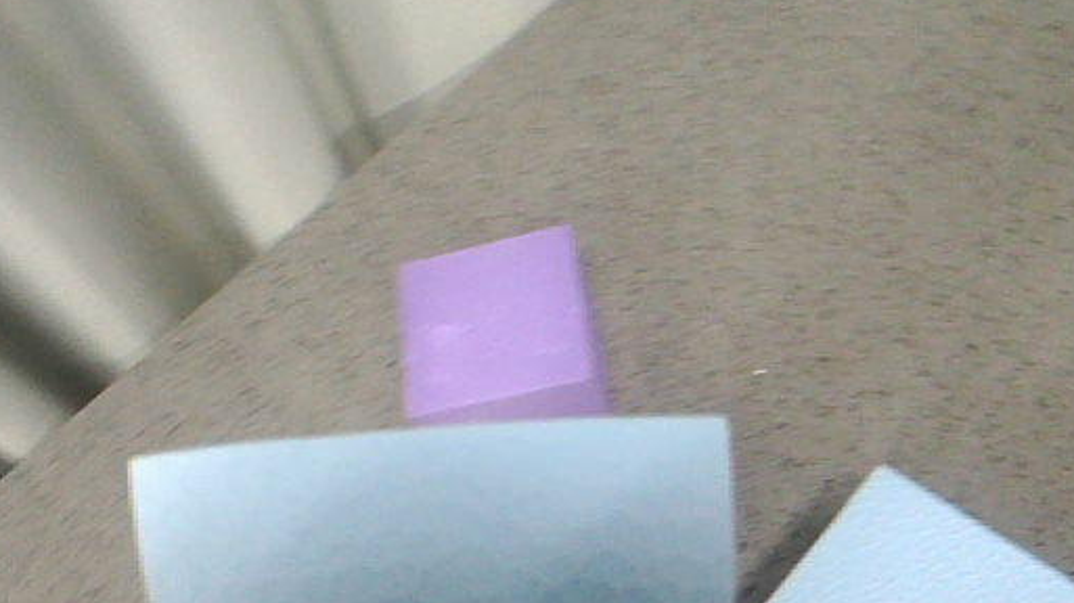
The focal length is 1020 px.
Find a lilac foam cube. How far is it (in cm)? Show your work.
Position in the image: (499, 327)
Opposite edges: (405, 344), (591, 318)
Apparent size = √((591 - 405)² + (344 - 318)²) = 188 px
True size ≈ 6.0 cm
Distance from the camera = focal length · true size / apparent size = 1020 · 6.0 / 188 = 32.6 cm
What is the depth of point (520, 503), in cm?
9.5
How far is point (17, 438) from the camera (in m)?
0.43
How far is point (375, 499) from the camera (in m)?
0.10
